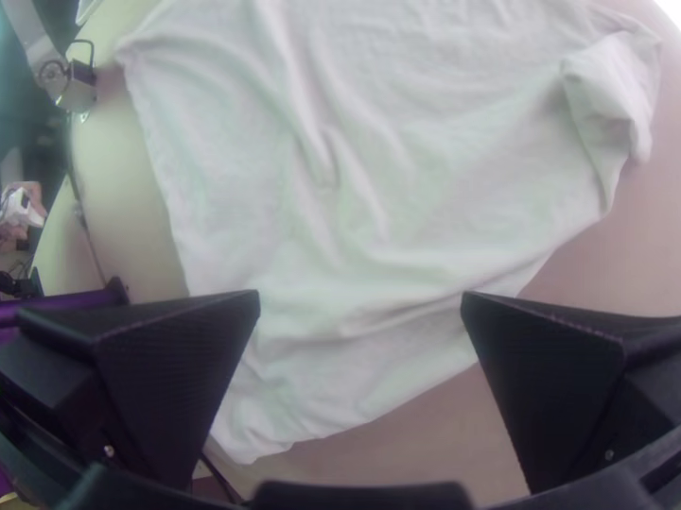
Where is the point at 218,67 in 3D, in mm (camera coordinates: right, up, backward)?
(-132, 191, -282)

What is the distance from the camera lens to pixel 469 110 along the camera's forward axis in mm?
219

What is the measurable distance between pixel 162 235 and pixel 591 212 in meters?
0.399

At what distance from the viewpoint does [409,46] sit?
227mm

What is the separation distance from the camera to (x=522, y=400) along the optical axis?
70mm

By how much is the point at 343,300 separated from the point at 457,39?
237 mm

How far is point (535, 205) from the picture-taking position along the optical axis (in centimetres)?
20.4

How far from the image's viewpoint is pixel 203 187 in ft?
0.958

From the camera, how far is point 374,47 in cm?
23.6

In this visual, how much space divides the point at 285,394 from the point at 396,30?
340 mm

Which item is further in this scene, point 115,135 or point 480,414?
point 115,135

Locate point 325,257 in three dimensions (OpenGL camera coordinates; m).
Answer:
(-0.012, -0.002, -0.259)

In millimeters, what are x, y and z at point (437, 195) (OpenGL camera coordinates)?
(72, 44, -231)

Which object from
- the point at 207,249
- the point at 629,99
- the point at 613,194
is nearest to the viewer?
the point at 629,99

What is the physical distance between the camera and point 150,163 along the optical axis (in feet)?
1.037

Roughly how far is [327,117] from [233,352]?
214 millimetres

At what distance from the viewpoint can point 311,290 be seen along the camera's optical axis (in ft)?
0.870

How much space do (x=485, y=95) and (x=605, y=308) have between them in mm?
201

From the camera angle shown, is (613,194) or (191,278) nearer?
(613,194)

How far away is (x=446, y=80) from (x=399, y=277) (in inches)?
6.33

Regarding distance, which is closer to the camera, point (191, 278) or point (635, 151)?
point (635, 151)

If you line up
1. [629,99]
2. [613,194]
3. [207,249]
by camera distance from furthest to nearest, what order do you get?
[207,249], [613,194], [629,99]

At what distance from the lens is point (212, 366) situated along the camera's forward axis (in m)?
0.081
